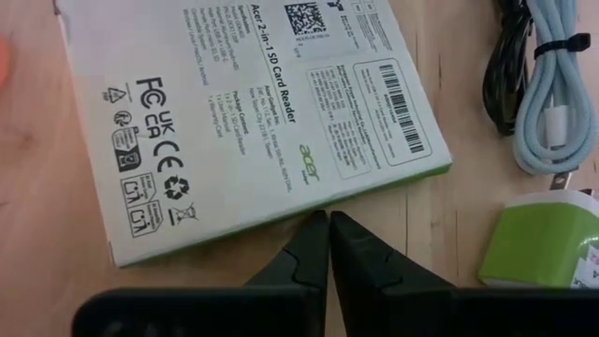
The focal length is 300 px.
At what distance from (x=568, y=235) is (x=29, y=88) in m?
0.180

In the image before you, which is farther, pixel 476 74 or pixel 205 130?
pixel 476 74

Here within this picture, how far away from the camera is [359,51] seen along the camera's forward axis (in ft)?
0.375

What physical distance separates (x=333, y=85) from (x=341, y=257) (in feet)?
0.196

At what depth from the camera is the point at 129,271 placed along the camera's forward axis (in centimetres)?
9.0

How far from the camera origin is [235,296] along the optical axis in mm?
34

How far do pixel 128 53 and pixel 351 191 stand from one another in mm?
84

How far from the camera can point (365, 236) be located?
3.26 inches

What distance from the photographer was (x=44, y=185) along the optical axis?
8.9cm

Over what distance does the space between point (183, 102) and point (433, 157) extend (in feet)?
0.291

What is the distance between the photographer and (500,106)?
0.134 m

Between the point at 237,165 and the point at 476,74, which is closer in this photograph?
the point at 237,165

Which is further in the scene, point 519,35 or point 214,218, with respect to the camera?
point 519,35

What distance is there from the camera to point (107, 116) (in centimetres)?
9.0

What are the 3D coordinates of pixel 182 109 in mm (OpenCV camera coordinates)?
(-38, -20, 95)

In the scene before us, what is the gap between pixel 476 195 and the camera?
13.0cm

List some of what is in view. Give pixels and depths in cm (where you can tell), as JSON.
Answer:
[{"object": "white card box", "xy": [254, 112], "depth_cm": 10.0}, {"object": "dark cable", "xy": [505, 65]}, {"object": "pale coiled cable", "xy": [562, 94]}, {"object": "green cube", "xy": [543, 247], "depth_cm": 10.1}]

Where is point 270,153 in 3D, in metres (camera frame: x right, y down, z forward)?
(-0.010, -0.006, 0.099)
